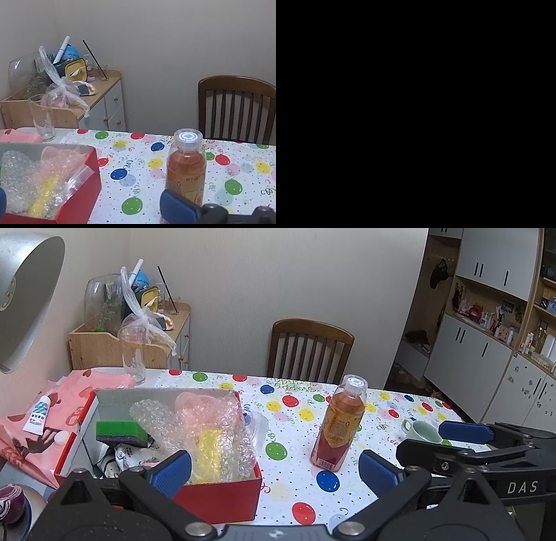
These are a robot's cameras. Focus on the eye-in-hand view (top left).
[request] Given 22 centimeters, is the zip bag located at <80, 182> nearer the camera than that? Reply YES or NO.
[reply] NO
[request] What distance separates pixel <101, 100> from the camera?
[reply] 107.9 centimeters
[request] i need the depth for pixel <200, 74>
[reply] 129.3 centimeters
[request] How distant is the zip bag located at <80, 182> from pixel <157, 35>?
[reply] 105.4 centimeters
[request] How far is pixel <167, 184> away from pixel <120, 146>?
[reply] 34.2 centimeters
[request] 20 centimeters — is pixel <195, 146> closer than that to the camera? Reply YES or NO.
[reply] NO
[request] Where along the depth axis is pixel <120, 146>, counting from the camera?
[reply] 70.5 centimeters
